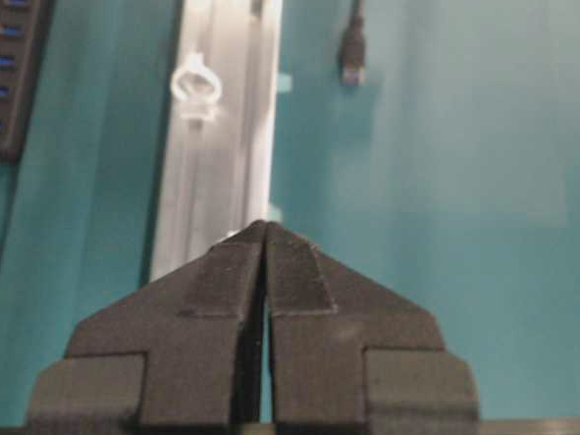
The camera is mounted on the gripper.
(1) Point column 170, row 70 is how far from the camera (cm)? Just the number.
Solution: 39
(2) How much farther than point column 155, row 257 is point column 434, row 82 from the camera (cm)? Just the number.
Solution: 7
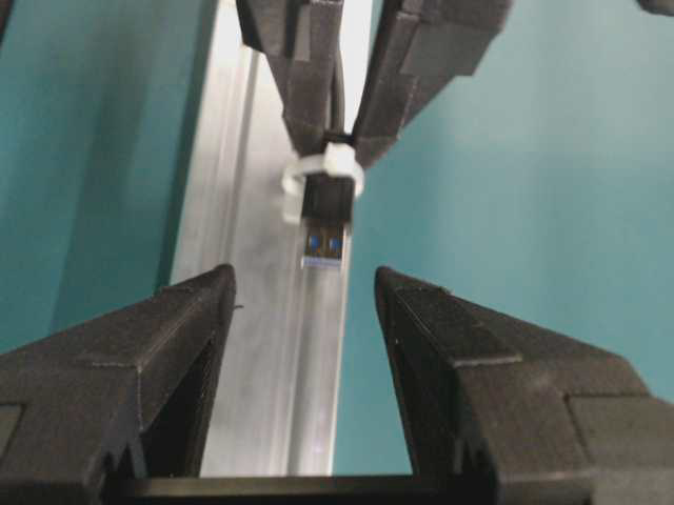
(3) Point column 577, row 39 is how far from the camera (cm)? Just the number.
Solution: 30
